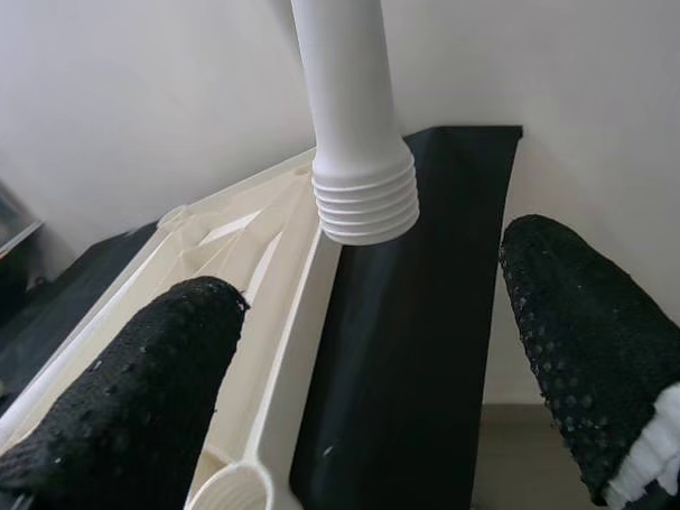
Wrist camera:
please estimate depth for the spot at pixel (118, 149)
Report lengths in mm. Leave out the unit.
823
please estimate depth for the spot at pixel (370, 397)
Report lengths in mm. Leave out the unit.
301
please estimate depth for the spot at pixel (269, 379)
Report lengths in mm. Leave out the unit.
306
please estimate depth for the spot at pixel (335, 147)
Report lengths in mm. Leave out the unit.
184
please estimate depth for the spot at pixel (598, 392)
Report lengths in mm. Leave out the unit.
66
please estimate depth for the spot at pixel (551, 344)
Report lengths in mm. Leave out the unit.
77
